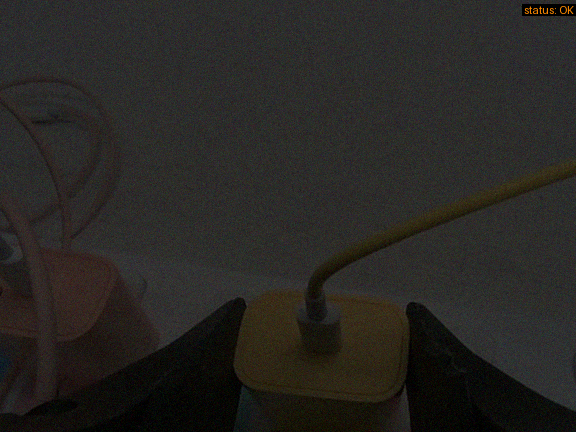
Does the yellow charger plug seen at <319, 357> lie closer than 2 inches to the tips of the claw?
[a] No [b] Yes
[b] Yes

